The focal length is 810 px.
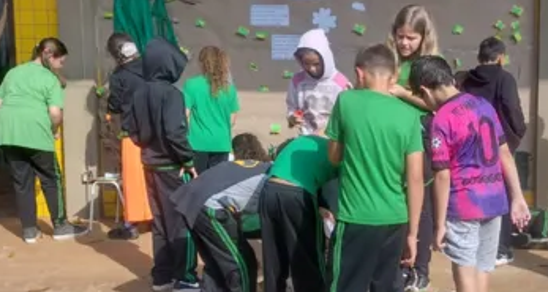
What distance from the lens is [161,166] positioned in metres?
5.83

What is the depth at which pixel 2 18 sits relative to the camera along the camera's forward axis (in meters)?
8.24

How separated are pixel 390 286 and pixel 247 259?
112 centimetres

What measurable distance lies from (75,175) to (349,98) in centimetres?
472

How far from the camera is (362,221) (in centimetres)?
382

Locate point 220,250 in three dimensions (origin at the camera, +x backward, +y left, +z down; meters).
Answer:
(-4.74, 0.30, 0.60)

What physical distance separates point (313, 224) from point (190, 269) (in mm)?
1599

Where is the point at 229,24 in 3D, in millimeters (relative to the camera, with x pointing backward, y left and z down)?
(-7805, 404, -1145)

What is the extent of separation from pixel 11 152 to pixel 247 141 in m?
3.20

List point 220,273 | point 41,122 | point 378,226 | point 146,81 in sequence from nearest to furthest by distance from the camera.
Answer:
point 378,226 < point 220,273 < point 146,81 < point 41,122

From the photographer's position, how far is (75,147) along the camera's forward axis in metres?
8.00

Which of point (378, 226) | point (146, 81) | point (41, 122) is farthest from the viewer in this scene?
point (41, 122)

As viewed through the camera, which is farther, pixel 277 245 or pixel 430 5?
pixel 430 5

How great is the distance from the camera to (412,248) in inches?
160

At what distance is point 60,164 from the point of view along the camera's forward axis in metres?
8.11

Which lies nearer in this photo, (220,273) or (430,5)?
(220,273)

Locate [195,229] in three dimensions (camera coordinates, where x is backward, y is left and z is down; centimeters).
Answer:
(-477, 45, 48)

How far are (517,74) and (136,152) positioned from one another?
354 centimetres

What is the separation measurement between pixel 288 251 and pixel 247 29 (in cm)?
380

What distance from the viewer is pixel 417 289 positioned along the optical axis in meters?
5.46

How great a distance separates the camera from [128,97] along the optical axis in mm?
6262

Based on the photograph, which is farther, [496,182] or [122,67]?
[122,67]

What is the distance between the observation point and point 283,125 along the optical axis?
7.85 metres
